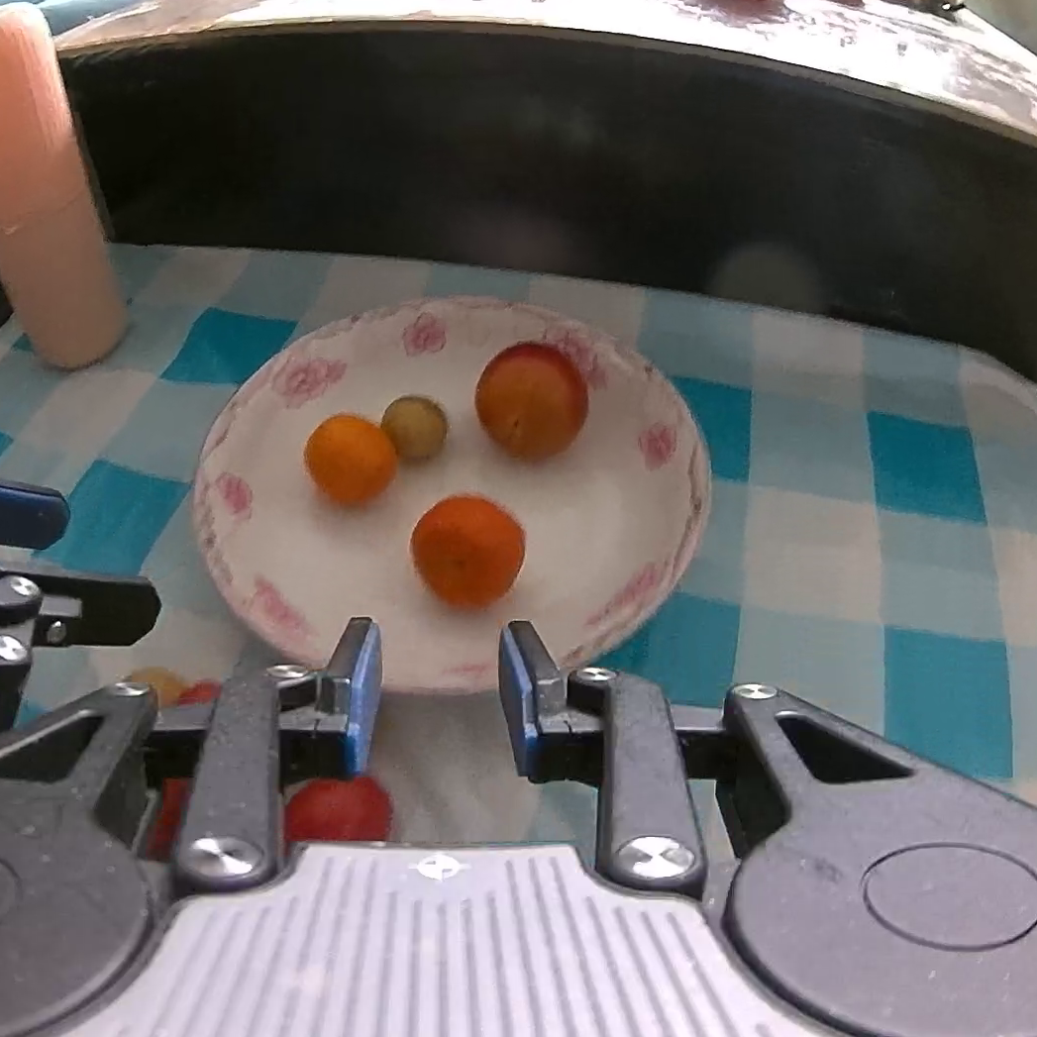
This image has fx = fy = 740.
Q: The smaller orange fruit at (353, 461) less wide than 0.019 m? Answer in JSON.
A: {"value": false}
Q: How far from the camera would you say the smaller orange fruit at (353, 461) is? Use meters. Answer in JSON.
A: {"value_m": 0.262}
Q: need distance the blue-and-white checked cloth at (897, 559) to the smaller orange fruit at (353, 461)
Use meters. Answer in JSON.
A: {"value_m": 0.211}
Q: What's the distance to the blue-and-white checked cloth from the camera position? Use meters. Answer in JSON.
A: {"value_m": 0.243}
